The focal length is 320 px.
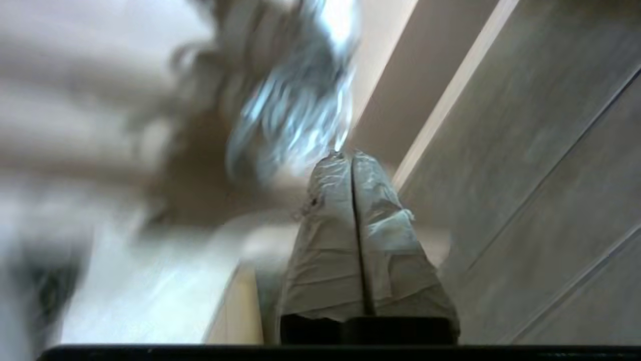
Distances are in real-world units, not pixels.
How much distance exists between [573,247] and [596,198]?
4.6cm

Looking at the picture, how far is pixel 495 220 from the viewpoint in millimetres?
340

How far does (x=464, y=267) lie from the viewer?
36.1cm

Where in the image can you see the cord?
(295, 101)

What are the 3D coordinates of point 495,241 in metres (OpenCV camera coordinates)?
(0.181, 0.063, 0.337)

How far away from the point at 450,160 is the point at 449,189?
0.114ft

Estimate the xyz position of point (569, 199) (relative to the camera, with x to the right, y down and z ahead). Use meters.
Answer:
(0.221, 0.017, 0.287)

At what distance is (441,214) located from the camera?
39.0cm

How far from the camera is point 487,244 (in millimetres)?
343

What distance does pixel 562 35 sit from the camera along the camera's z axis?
11.74 inches

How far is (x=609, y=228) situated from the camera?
26.3cm

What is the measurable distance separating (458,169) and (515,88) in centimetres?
10.2

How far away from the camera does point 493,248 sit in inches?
13.36

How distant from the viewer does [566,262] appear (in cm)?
28.6

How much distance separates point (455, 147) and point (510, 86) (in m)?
0.084
